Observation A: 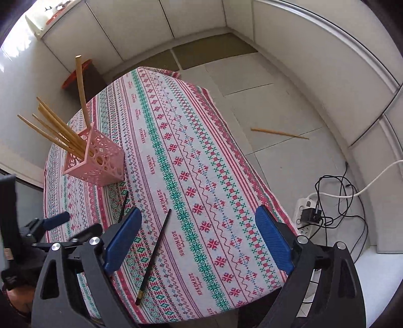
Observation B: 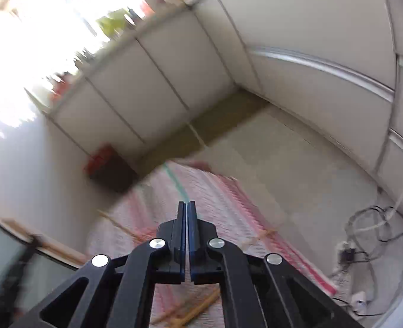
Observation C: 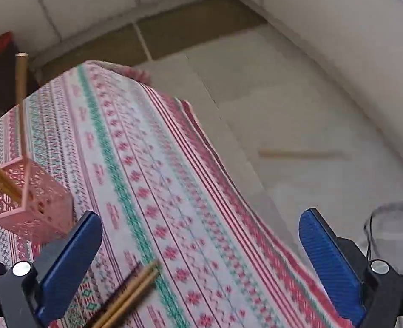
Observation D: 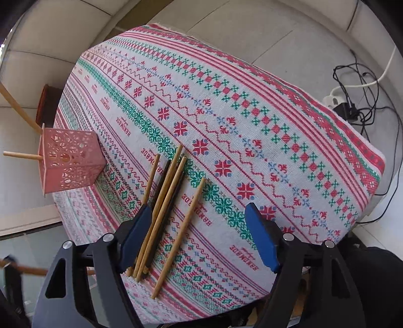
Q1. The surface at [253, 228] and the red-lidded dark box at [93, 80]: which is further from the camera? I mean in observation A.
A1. The red-lidded dark box at [93, 80]

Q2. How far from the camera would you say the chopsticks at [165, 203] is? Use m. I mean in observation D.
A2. Around 0.161 metres

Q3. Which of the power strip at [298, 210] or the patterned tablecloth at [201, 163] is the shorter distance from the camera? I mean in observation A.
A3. The patterned tablecloth

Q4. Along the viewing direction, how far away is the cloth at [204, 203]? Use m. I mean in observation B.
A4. Around 0.508 metres

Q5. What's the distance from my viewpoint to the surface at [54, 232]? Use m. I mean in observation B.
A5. Around 0.582 metres

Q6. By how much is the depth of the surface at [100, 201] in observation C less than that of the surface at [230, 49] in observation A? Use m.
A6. 0.441 metres

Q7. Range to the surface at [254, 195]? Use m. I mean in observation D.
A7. Around 0.129 metres

